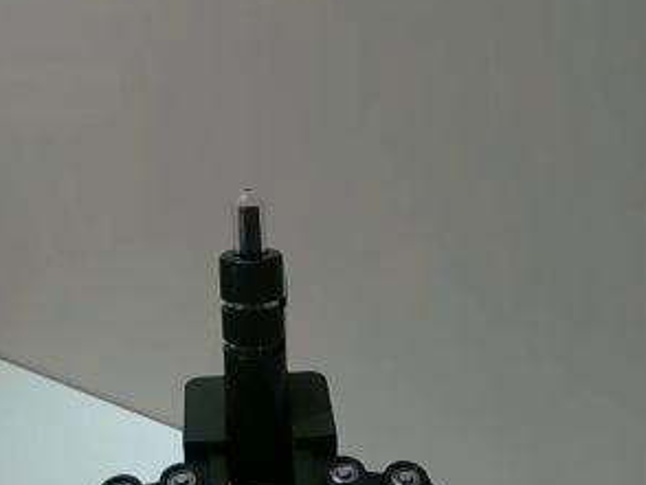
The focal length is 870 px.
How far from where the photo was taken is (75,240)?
0.585 m

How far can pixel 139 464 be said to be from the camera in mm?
611

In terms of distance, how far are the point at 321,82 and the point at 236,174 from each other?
9.2 cm

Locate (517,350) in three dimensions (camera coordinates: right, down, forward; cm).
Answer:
(7.6, 4.2, 35.9)

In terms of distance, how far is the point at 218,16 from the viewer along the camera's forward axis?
1.183 ft

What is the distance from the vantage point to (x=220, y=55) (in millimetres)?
374

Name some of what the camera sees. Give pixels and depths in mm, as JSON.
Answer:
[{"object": "pen", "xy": [258, 319], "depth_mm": 157}]

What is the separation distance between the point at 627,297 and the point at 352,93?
4.78 inches

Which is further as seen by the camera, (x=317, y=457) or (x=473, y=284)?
(x=473, y=284)

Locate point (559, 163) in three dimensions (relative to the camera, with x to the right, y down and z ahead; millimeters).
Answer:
(77, -27, 291)

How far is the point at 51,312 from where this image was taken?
2.267 ft

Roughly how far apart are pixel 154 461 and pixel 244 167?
0.925ft

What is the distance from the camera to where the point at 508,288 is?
34.1 centimetres

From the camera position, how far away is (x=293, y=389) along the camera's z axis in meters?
0.166

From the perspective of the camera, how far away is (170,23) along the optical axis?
385 millimetres

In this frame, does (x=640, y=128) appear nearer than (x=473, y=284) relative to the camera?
Yes

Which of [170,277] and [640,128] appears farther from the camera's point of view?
[170,277]

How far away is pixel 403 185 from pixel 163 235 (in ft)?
0.657
